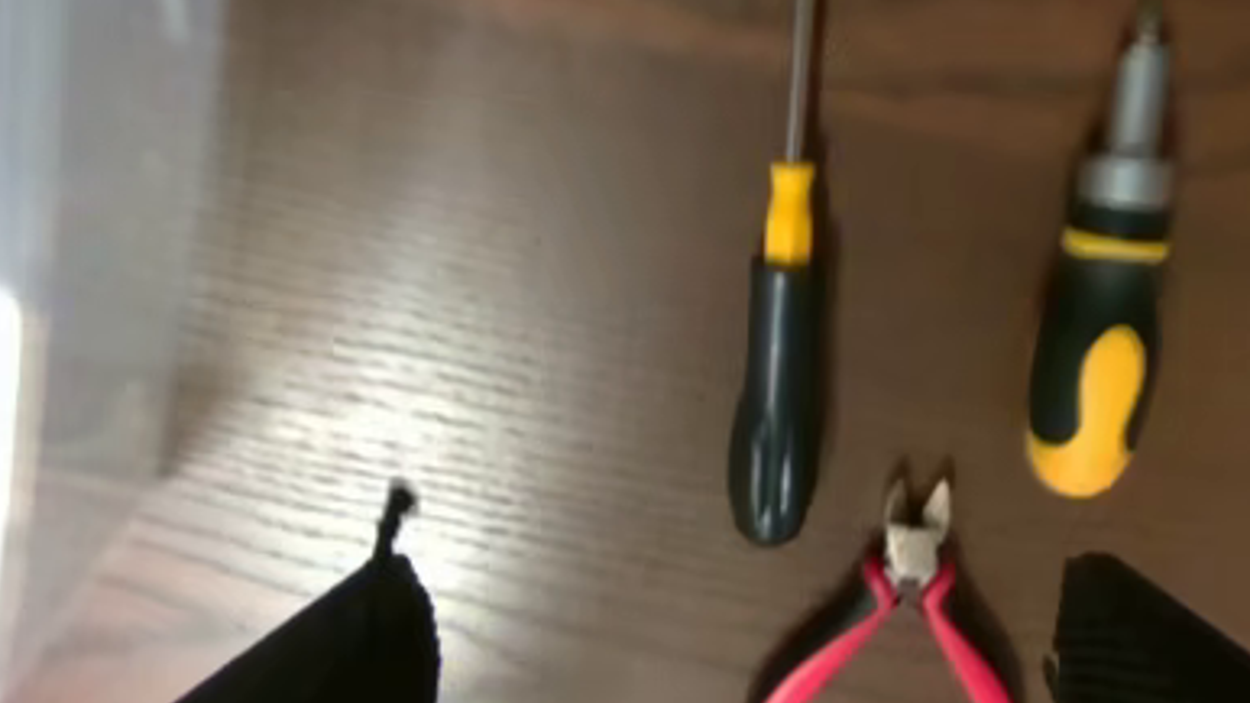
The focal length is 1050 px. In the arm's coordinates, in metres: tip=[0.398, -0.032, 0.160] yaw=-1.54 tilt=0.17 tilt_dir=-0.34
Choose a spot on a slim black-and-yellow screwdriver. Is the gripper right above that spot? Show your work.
Slim black-and-yellow screwdriver: pixel (778, 328)
Spot straight below the gripper: (700, 205)
Offset right in the picture ≈ 0.019 m
Offset up in the picture ≈ -0.028 m
Picture right, in the arm's axes = (cos(yaw), sin(yaw)) = (cos(-1.54), sin(-1.54)) = (0.031, -1.000)
Picture up, in the arm's axes = (-sin(yaw), cos(yaw)) = (1.000, 0.031)
Move = offset right * picture right + offset up * picture up = 0.019 * (0.031, -1.000) + (-0.028) * (1.000, 0.031) = (-0.027, -0.020) m
Goal = tip + move = (0.398, -0.032) + (-0.027, -0.020) = (0.371, -0.052) m
Distance to move = sqrt((-0.027)^2 + (-0.020)^2) = 0.034 m
Lined up (within 0.02 m)? 0.034 >= 0.02, so no
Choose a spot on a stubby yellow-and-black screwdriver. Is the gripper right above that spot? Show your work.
Stubby yellow-and-black screwdriver: pixel (1102, 309)
Spot straight below the gripper: (700, 205)
Offset right in the picture ≈ 0.094 m
Offset up in the picture ≈ -0.020 m
Picture right, in the arm's axes = (cos(yaw), sin(yaw)) = (cos(-1.54), sin(-1.54)) = (0.031, -1.000)
Picture up, in the arm's axes = (-sin(yaw), cos(yaw)) = (1.000, 0.031)
Move = offset right * picture right + offset up * picture up = 0.094 * (0.031, -1.000) + (-0.020) * (1.000, 0.031) = (-0.017, -0.095) m
Goal = tip + move = (0.398, -0.032) + (-0.017, -0.095) = (0.381, -0.127) m
Distance to move = sqrt((-0.017)^2 + (-0.095)^2) = 0.097 m
Lined up (within 0.02 m)? 0.097 >= 0.02, so no
